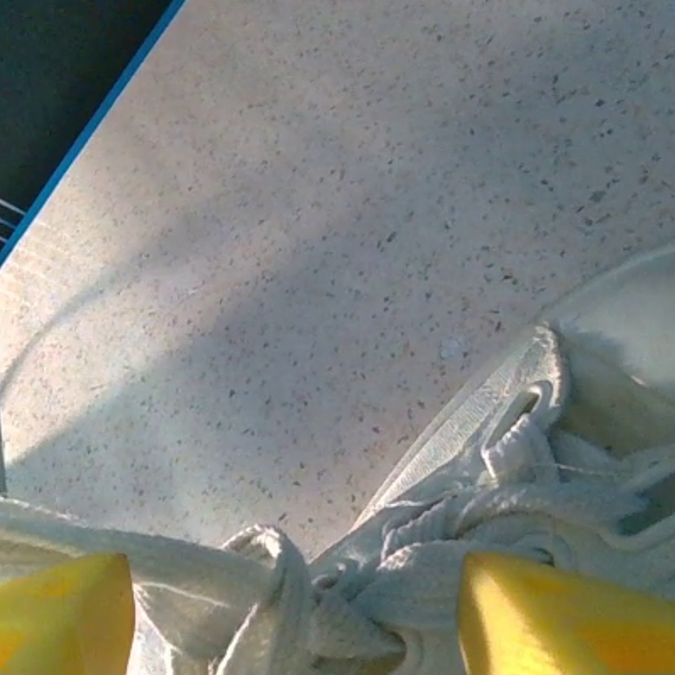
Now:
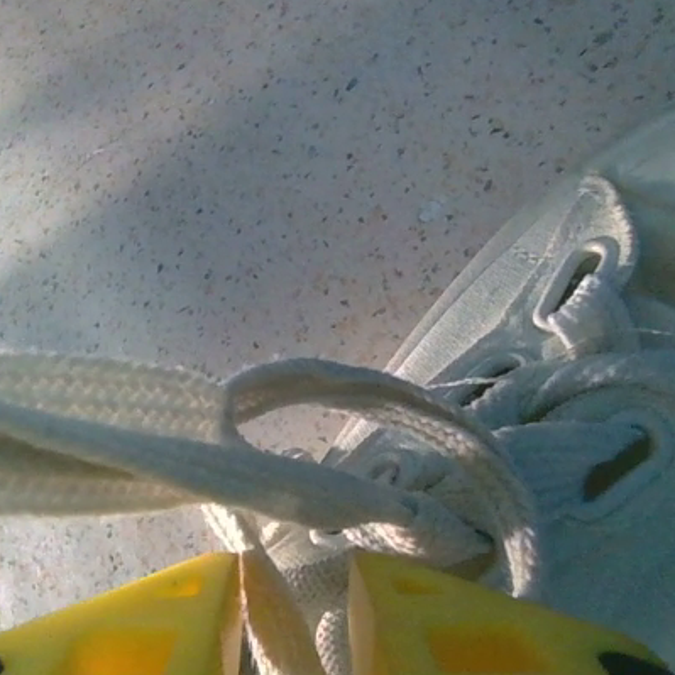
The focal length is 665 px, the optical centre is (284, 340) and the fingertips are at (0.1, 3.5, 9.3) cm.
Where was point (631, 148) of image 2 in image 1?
[573, 302]
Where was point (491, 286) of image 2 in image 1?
[461, 421]
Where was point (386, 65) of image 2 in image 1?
[420, 220]
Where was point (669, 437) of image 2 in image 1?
[569, 560]
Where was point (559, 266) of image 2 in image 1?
[508, 405]
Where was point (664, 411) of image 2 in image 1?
[565, 537]
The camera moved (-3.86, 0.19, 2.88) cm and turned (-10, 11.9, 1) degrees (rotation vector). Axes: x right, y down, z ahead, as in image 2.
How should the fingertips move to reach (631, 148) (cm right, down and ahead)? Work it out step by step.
Same point in image 1: (573, 302)
Lens distortion: small
With the camera's turn undone = (573, 302) rotated by (10, -11.9, -1) degrees = (424, 185)
Parallax in x = 424 - 631 = -207 px
Pixels from centre = 424 - 284 = 140 px
Depth = (focal length * move right - pixels from centre * move ahead) / parallax = (665 * (-3.86) - 140 * 2.88) / (-207) = (-2566.9 - 403.2) / (-207) = -2970.1 / (-207) = 14.3 cm
Right of the camera = (x - centre x) * depth / focal length = (631 - 284) * 14.3 / 665 = 7.5 cm
Down from the camera = (y - centre y) * depth / focal length = (148 - 340) * 14.3 / 665 = -4.1 cm
From the fingertips = (right, down, depth) - fingertips = (7.5, -4.1, 14.3) - (0.1, 3.5, 9.3) = (7.4, -7.6, 5.0) cm
Between the fingers? no
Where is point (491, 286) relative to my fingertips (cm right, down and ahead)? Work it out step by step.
Same point in image 1: (461, 421)
Lens distortion: small
With the camera's turn undone = (461, 421) rotated by (10, -11.9, -1) degrees = (318, 302)
Parallax in x = 318 - 491 = -173 px
Pixels from centre = 318 - 284 = 34 px
Depth = (focal length * move right - pixels from centre * move ahead) / parallax = (665 * (-3.86) - 34 * 2.88) / (-173) = (-2566.9 - 97.92) / (-173) = -2664.82 / (-173) = 15.4 cm
Right of the camera = (x - centre x) * depth / focal length = (491 - 284) * 15.4 / 665 = 4.8 cm
Down from the camera = (y - centre y) * depth / focal length = (286 - 340) * 15.4 / 665 = -1.3 cm
From the fingertips = (right, down, depth) - fingertips = (4.8, -1.3, 15.4) - (0.1, 3.5, 9.3) = (4.7, -4.8, 6.1) cm
Between the fingers? no
